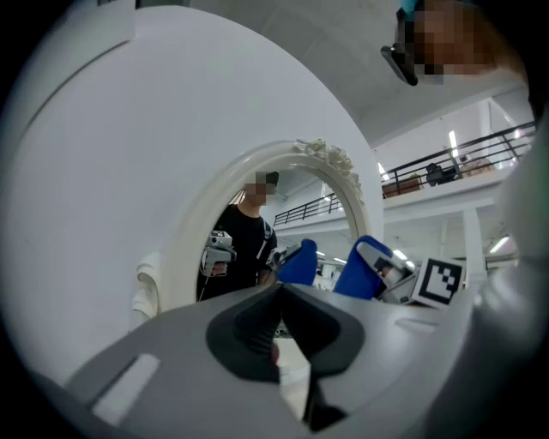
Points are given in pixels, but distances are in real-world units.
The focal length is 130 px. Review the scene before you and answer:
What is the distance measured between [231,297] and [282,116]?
17.43 inches

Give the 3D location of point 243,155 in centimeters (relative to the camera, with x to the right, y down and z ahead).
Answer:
(-6.3, -11.8, 21.8)

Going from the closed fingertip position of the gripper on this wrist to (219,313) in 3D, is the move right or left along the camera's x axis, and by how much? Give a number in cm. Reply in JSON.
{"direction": "left", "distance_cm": 4.0}

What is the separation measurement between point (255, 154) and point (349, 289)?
306mm

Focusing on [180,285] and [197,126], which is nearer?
[180,285]

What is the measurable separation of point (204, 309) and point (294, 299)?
0.063m

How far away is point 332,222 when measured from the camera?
10.573ft

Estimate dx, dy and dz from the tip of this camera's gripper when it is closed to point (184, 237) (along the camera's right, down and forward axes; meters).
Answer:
(-0.138, -0.030, 0.049)

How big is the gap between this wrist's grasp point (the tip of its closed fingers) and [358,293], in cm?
17.0

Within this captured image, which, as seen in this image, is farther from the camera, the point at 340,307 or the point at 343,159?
the point at 343,159

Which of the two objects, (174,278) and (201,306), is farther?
(174,278)

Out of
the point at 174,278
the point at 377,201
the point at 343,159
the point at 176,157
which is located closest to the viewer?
the point at 174,278

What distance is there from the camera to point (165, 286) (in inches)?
5.31

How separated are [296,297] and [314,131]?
0.483 metres

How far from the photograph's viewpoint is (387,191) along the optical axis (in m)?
2.372

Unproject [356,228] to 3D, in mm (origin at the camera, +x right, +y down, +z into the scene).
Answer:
(270, 28, 403)

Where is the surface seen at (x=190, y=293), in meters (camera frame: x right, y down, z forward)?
(-0.128, 0.109, 0.155)

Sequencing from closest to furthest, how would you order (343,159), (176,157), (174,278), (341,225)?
(174,278) < (176,157) < (343,159) < (341,225)

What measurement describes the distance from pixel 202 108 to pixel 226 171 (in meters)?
0.193

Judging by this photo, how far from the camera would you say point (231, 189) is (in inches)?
7.83

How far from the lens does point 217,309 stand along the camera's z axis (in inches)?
2.47

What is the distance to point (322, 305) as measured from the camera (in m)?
0.068

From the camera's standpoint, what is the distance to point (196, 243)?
167 mm

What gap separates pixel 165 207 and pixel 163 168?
0.237 feet

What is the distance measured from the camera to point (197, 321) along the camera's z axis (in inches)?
1.93

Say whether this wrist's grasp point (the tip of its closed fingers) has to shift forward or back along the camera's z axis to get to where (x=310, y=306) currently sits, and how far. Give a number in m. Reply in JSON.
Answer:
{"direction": "back", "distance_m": 0.037}

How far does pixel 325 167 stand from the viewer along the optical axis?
33.9cm
